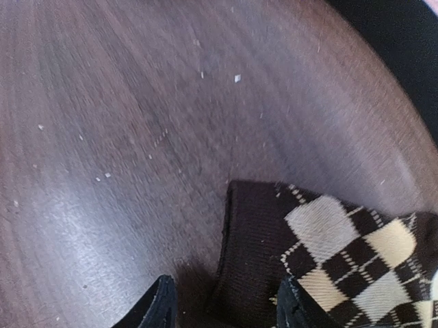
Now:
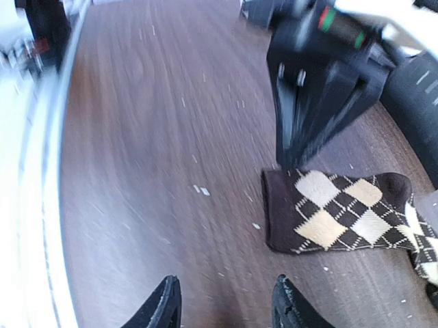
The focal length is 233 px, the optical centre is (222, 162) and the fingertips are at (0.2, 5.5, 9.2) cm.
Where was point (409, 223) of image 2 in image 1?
[432, 297]
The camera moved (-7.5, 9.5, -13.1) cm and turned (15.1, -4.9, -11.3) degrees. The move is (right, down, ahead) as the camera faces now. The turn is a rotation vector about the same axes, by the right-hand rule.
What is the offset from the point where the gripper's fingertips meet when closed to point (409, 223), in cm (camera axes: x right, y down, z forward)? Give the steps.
In image 1: (432, 297)
Lens distortion: too large to triangulate
Depth by eye ≈ 19.2 cm
Right of the camera ≈ 20.7 cm
Down from the camera ≈ 6.8 cm
From the fingertips = (right, down, depth) − fingertips = (20.7, 6.8, 19.2) − (0.2, 5.5, 9.2) = (20.5, 1.3, 10.0) cm
Is that point where the fingertips would close? no
